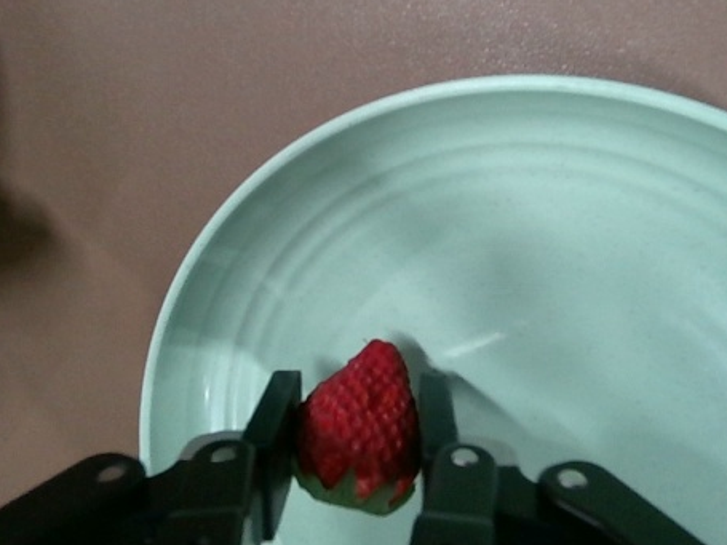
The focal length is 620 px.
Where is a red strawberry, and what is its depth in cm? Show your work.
Pixel: (358, 438)
Edge pixels: (357, 354), (357, 507)
Size in the image = 507 − 354 = 153 px
True size ≈ 3.3 cm
Depth = focal length × true size ÷ size in the image = 620 × 3.3 ÷ 153 = 13.4 cm
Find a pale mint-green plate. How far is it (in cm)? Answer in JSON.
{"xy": [657, 294], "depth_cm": 14.2}
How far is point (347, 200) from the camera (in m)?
0.154
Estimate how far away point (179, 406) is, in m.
0.167
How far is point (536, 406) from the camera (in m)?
0.154
